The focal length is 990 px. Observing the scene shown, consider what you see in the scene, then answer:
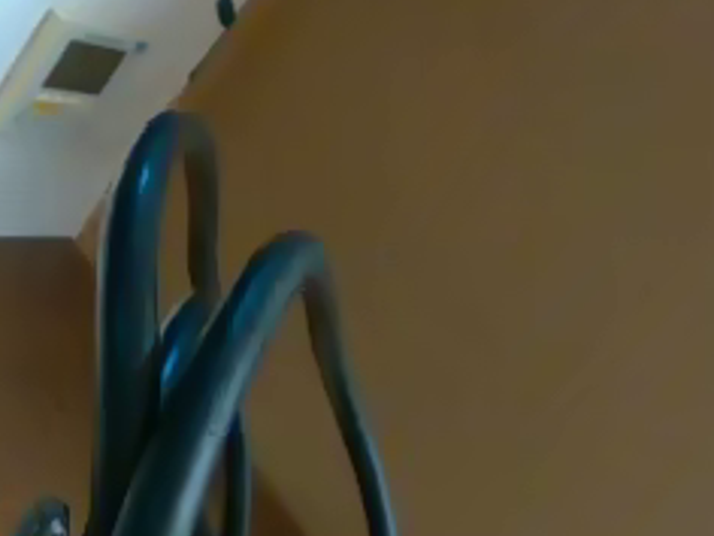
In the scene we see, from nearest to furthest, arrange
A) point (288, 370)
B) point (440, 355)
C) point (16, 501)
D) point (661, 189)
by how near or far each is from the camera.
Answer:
1. point (16, 501)
2. point (661, 189)
3. point (440, 355)
4. point (288, 370)

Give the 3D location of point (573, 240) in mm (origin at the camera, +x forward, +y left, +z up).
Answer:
(847, -167, 23)

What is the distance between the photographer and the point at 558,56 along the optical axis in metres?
0.849

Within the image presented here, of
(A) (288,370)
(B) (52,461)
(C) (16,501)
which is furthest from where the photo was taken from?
(A) (288,370)

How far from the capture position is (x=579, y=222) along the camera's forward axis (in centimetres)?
84.6

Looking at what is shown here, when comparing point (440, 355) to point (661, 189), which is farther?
point (440, 355)

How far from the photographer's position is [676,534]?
82.1 cm

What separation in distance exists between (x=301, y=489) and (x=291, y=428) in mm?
56

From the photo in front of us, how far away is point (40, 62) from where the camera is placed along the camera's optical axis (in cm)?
79.5

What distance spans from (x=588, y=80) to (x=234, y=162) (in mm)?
337

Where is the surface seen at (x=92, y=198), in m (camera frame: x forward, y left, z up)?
(1.027, 0.283, 0.074)

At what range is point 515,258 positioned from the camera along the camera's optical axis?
86.7cm

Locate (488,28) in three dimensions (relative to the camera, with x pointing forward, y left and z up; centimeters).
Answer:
(87.3, -10.8, 20.5)

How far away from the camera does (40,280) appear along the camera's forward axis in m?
0.953

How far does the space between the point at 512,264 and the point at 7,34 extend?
1.506ft

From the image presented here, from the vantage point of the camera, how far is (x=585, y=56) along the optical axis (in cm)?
84.0

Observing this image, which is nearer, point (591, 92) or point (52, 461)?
point (52, 461)

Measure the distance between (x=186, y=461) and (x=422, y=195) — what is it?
0.825 metres

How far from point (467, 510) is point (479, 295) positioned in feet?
0.600

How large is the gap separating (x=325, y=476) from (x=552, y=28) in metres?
0.441

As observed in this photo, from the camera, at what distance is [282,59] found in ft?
3.143

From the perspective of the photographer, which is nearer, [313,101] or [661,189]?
[661,189]

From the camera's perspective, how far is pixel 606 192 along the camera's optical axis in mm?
836
